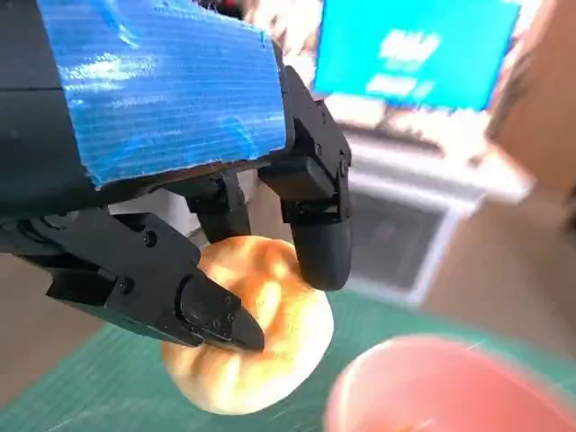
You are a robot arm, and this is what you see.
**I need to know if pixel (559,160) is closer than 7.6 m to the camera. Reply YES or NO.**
YES

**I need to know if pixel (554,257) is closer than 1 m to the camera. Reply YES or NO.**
NO

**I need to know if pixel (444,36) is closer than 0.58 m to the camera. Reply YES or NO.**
NO

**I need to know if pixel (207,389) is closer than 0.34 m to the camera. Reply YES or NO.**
YES

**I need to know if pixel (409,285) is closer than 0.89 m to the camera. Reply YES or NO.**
NO

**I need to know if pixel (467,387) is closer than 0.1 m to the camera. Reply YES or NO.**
NO

